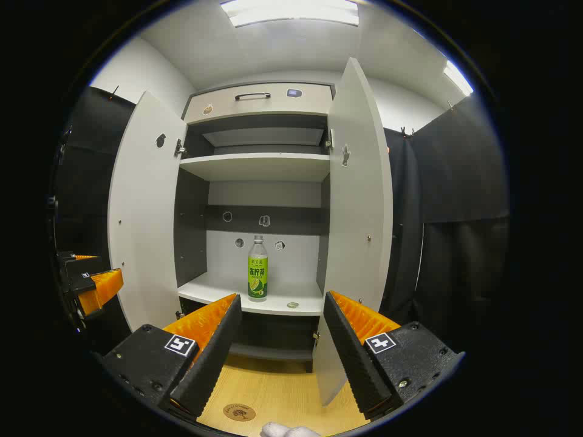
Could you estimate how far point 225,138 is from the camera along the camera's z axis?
0.65m

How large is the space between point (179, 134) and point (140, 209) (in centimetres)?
30.4

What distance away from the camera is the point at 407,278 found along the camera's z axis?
3.232ft

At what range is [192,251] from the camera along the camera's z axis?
0.63 metres

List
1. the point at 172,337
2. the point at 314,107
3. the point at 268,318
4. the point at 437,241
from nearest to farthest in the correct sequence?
the point at 172,337 < the point at 314,107 < the point at 268,318 < the point at 437,241

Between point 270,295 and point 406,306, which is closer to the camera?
point 270,295

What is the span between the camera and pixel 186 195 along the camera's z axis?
580mm

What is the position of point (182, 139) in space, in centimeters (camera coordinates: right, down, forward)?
(-34.6, -29.5, 50.6)

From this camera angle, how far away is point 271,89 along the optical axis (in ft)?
1.58

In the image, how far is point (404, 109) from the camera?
115.6cm

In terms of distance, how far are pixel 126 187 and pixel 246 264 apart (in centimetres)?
55.1

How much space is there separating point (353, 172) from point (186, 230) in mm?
555

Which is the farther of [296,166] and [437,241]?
[437,241]

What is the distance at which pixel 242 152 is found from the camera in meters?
0.75

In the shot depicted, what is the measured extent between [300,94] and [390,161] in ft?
2.58

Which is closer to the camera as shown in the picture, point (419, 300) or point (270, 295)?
point (270, 295)

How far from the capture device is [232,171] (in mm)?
603

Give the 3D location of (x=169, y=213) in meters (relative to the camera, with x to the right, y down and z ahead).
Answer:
(-0.361, -0.017, 0.493)

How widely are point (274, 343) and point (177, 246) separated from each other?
1.688 ft

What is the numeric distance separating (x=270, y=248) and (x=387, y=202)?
58.3 centimetres

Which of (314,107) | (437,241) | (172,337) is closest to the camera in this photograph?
(172,337)

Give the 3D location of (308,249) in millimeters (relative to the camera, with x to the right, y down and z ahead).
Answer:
(68, 137, 740)

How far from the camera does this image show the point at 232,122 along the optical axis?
0.54m
